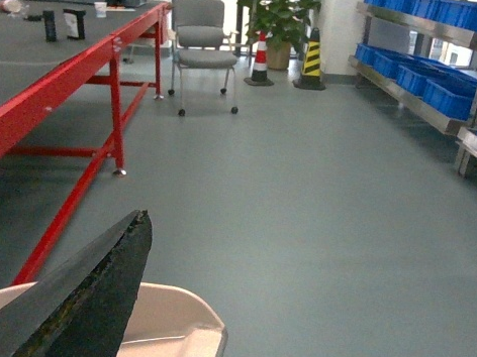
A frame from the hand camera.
Before grasping the tray located at (x=168, y=330), what lateral and vertical alignment move is needed?
left by 0.075 meters; down by 0.168 meters
Along the line the hand is pointing, how far ahead of the fingertips does the tray located at (x=168, y=330) lie?
0.082 meters
